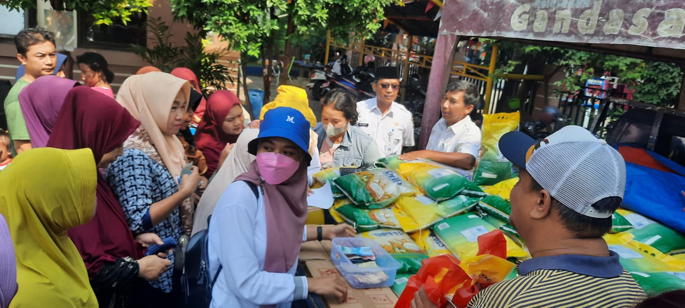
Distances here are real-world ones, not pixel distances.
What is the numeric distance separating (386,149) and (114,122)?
2909 millimetres

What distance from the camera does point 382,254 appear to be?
2248 mm

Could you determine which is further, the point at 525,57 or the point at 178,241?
the point at 525,57

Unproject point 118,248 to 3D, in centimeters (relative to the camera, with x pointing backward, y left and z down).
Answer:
(-209, 101, 43)

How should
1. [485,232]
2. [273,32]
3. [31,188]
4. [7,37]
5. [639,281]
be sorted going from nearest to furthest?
[31,188], [639,281], [485,232], [273,32], [7,37]

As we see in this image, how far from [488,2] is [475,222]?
1913 millimetres

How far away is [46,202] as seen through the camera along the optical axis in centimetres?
153

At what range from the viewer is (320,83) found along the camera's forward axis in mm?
13008

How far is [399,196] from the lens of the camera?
2893mm

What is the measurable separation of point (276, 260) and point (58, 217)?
0.79m

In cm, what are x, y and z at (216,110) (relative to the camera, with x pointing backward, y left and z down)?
(-362, 99, -34)

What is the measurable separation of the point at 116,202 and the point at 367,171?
1561 millimetres

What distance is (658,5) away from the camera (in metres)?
2.55

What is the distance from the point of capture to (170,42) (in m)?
8.68

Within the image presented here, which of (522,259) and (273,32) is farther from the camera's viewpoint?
(273,32)

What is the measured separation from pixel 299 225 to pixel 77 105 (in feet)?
3.84

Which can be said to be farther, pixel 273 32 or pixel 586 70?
pixel 586 70

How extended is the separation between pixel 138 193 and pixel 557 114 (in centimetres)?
712

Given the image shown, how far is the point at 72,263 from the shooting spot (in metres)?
1.67

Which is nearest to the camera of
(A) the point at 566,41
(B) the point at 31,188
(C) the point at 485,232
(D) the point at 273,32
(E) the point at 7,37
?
(B) the point at 31,188

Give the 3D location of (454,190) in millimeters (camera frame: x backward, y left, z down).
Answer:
(-2811, -683, 220)

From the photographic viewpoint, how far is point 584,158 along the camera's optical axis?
3.82ft

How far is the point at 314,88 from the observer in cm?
1305
